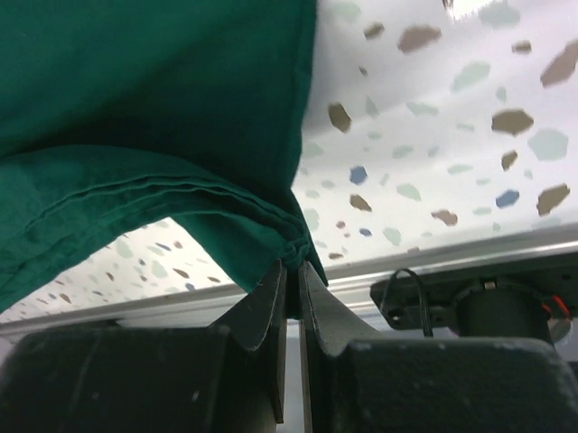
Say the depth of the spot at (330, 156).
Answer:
246 millimetres.
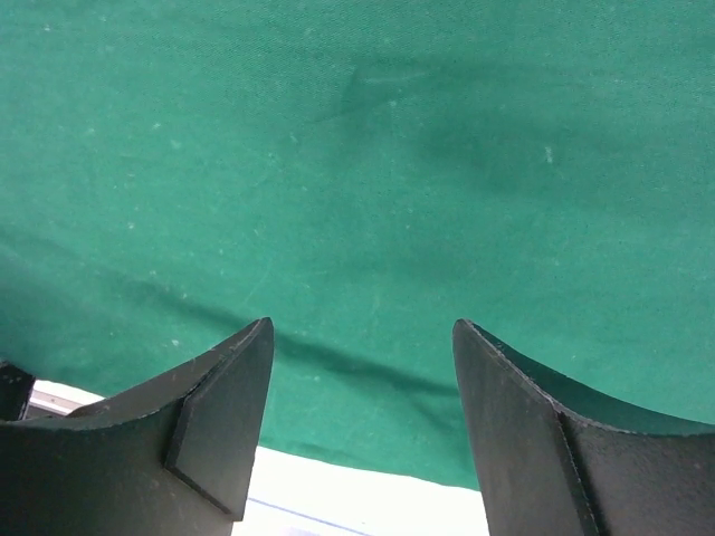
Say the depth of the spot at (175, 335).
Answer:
307 millimetres.
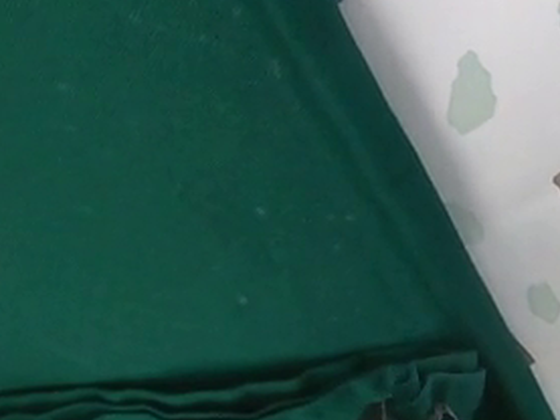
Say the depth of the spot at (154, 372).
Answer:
202 millimetres.
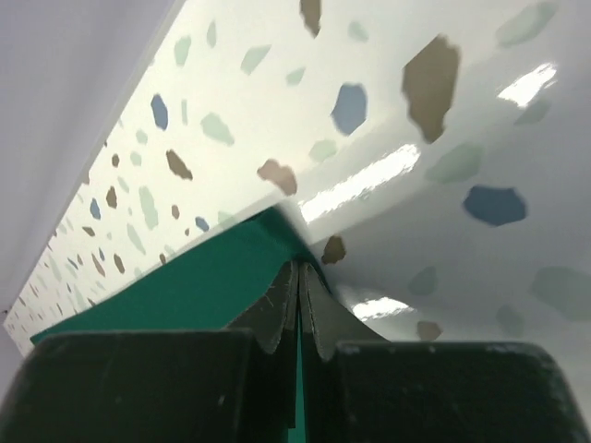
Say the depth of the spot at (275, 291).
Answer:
108 millimetres.
